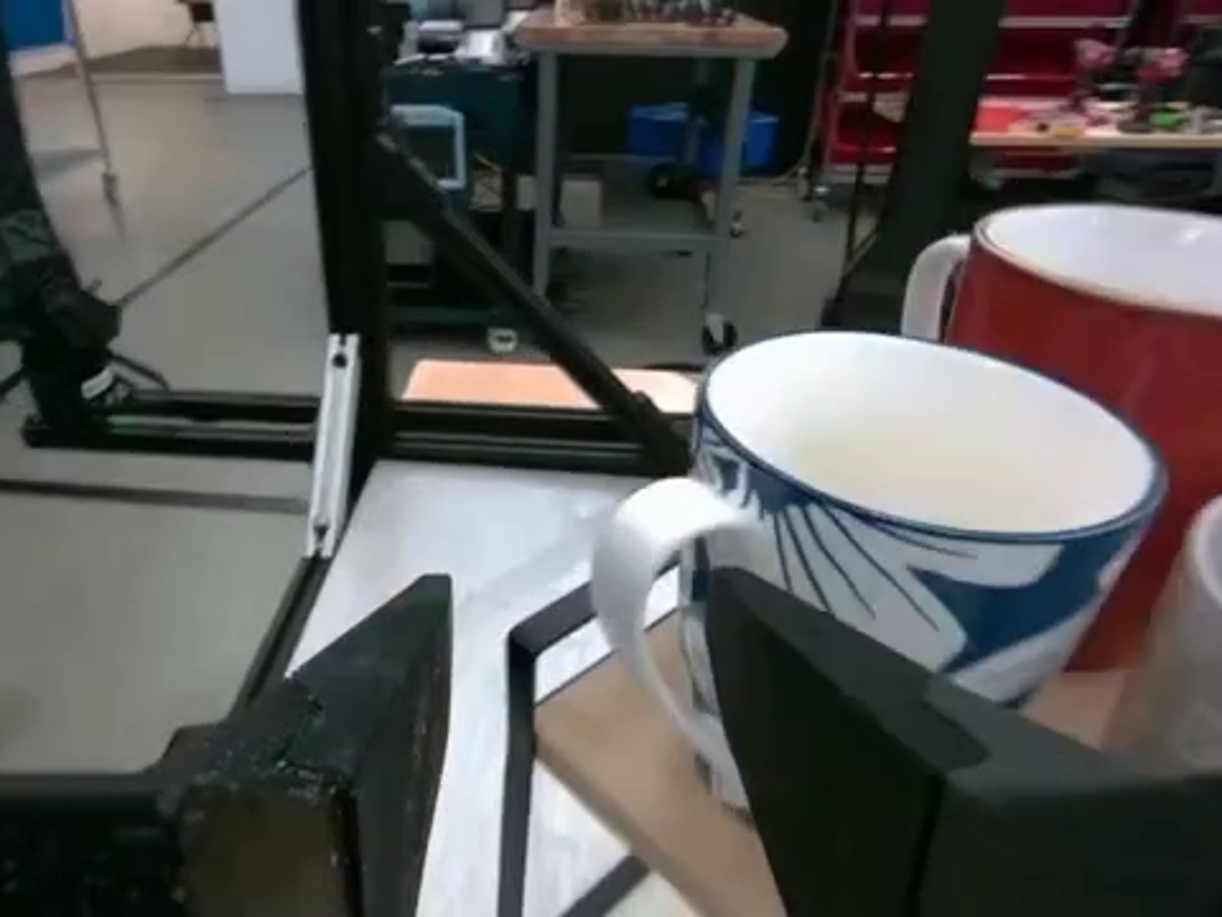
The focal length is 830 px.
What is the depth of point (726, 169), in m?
2.430
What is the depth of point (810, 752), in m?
0.077
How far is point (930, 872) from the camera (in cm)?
6.0
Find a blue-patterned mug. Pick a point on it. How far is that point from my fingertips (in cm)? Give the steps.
Where the fingertips would meet: at (572, 607), depth: about 10.9 cm
Blue-patterned mug: at (897, 561), depth: about 13.6 cm
Forward = object depth - fingertip depth = 13.6 - 10.9 = 2.7 cm
Right of the fingertips: about 5.7 cm
Down from the fingertips: about -0.3 cm
Total distance = sqrt(forward^2 + right^2 + down^2) = sqrt(2.7^2 + 5.7^2 + (-0.3)^2) = 6.3 cm
